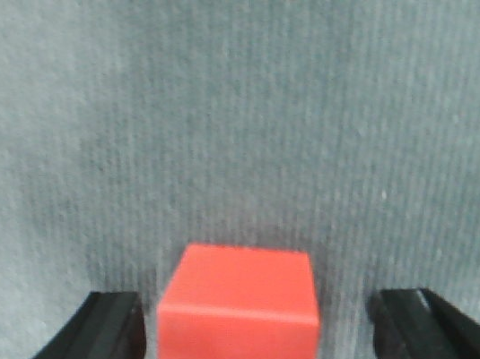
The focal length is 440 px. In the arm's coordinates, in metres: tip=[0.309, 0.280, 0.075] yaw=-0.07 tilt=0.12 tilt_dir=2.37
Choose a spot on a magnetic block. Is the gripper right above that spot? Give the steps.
Magnetic block: at (239, 320)
Going straight down, the gripper lands at: (254, 309)
Offset right in the image ≈ -0.001 m
Offset up in the image ≈ 0.014 m (measured in the arm's xy plane; from this camera angle, the point appears below the landing spot)
Image right, in the arm's axes = (cos(yaw), sin(yaw)) = (cos(-0.07), sin(-0.07)) = (0.998, -0.070)
Image up, in the arm's axes = (-sin(yaw), cos(yaw)) = (0.070, 0.998)
Move = offset right × image right + offset up × image up = -0.001 × (0.998, -0.070) + 0.014 × (0.070, 0.998) = (0.000, 0.014) m
Target = tip + move = (0.309, 0.280) + (0.000, 0.014) = (0.309, 0.294) m
Length of the move = √(0.000² + 0.014²) = 0.014 m
Lined up (within 0.02 m)? 0.014 < 0.02, so yes
